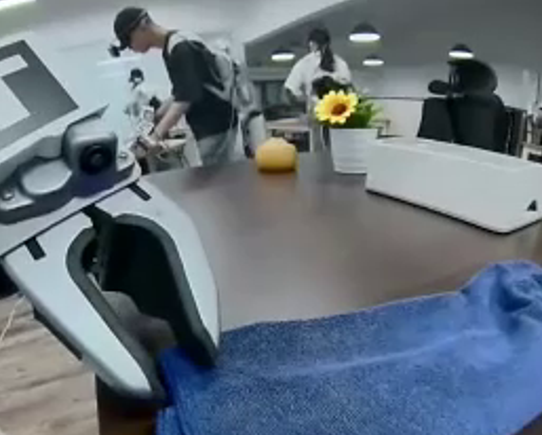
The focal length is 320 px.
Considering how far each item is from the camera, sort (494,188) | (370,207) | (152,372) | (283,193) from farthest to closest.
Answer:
(283,193)
(370,207)
(494,188)
(152,372)

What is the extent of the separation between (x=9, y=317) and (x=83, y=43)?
4.15 m

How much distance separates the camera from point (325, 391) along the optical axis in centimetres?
13.7

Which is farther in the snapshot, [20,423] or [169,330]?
[20,423]

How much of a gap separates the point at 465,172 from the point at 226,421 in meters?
0.45

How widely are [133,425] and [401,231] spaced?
0.36 meters

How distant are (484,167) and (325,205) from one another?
225 millimetres

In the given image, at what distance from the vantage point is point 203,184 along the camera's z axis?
0.68m

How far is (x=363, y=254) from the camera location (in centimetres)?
32.8

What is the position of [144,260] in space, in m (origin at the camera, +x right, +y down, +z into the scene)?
(-0.072, 0.023, 0.172)

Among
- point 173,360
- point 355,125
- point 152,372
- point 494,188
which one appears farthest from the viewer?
point 355,125

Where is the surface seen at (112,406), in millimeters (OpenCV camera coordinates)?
(-85, 100, 137)

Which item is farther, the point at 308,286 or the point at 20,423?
the point at 20,423

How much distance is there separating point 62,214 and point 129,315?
119mm

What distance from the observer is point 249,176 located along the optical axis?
0.73 meters

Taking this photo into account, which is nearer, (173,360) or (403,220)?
(173,360)

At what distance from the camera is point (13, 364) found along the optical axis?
1.08m

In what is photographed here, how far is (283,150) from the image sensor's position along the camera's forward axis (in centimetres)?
78.3

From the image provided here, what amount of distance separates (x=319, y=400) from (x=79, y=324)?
4.58 inches

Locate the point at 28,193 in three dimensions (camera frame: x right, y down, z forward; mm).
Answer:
(-110, -17, 125)

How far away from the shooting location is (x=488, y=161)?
532 mm

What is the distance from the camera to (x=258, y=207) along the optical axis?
0.49 metres

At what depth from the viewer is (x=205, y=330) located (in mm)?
145
